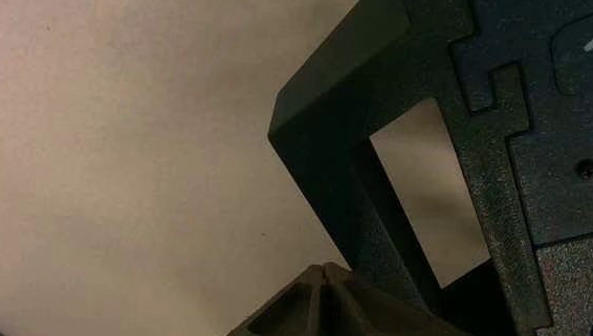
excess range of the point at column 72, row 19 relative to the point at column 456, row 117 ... 9.4 cm.
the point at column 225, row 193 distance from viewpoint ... 24.0 cm.
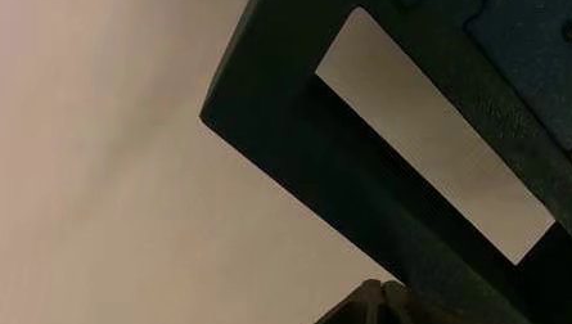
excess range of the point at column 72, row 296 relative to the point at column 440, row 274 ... 12.8 cm.
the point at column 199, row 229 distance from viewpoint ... 23.8 cm.
